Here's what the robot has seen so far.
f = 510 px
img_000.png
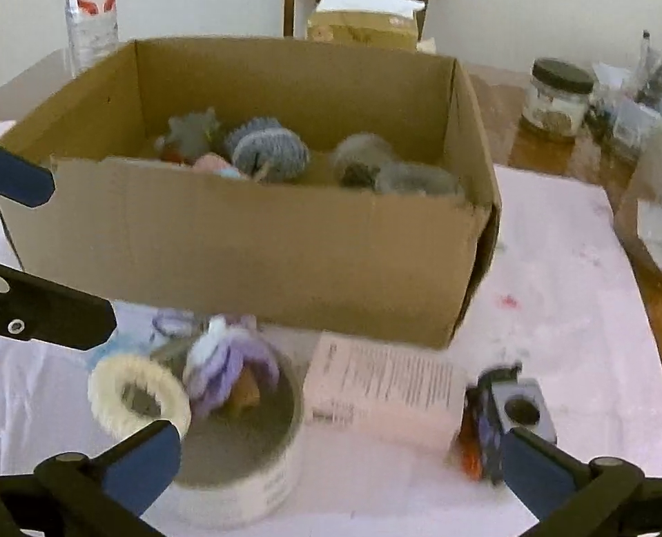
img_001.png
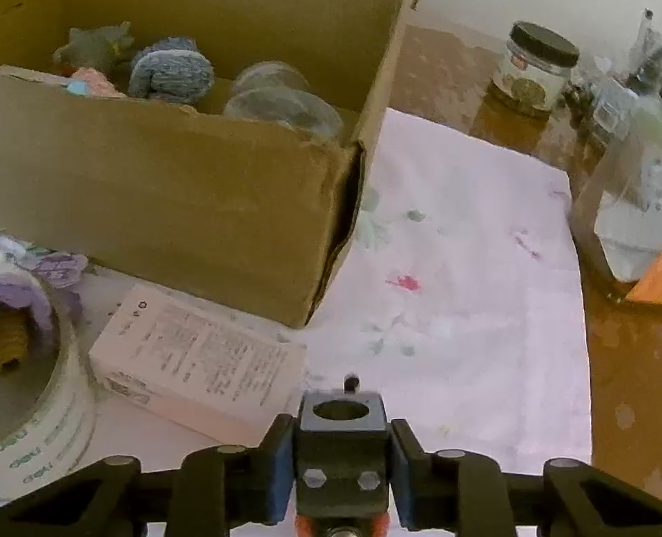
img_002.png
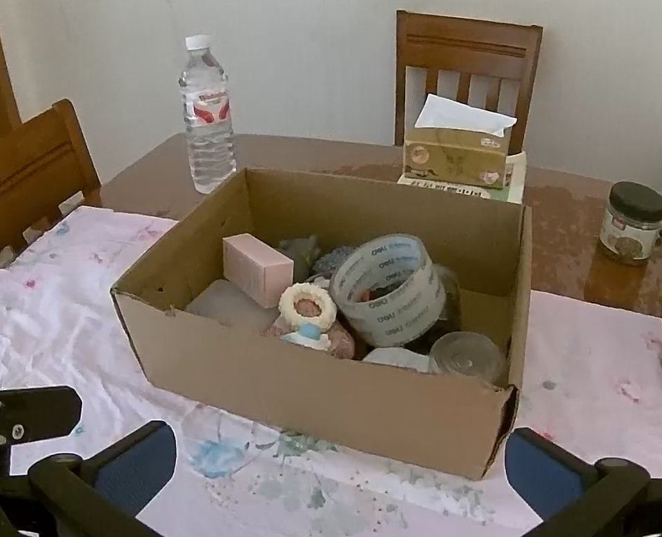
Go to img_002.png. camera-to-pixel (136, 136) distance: 1.764 m
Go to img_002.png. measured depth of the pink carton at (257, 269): 0.426 m
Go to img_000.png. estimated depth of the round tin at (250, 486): 0.190 m
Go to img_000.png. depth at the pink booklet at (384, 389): 0.240 m
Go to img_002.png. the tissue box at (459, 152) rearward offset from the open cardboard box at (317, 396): 0.289 m
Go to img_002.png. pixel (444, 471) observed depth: 0.338 m
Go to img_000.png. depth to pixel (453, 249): 0.242 m
